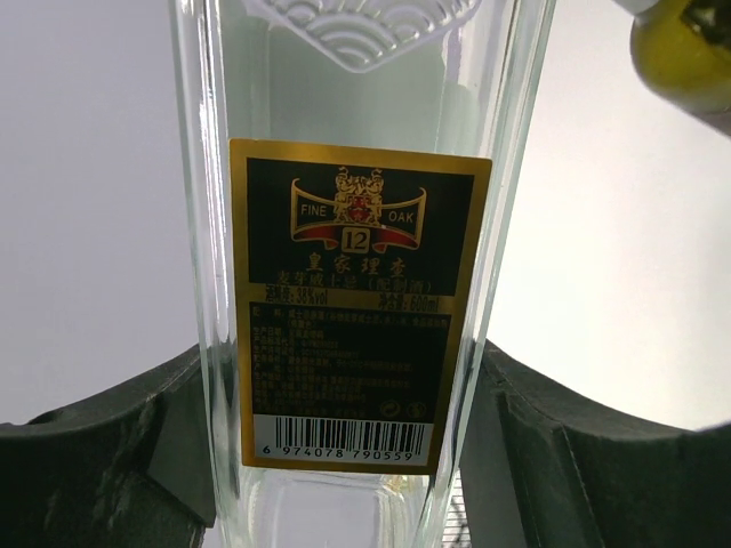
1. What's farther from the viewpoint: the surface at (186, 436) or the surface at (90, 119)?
The surface at (90, 119).
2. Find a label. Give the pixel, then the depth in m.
(356, 303), 0.093 m
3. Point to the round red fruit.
This image doesn't seem to have a round red fruit in it.
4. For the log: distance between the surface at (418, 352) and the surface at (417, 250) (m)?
0.025 m.
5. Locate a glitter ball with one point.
I don't see a glitter ball.
